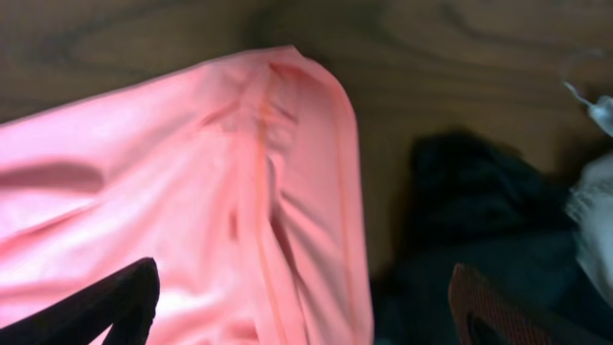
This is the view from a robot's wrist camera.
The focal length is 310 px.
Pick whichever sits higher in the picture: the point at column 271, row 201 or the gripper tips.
the point at column 271, row 201
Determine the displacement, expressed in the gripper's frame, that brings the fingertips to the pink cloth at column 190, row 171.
left: 3.3 inches; down: 0.9 inches; forward: 5.2 inches
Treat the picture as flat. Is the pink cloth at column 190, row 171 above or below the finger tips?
above
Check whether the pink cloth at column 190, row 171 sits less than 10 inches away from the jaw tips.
yes
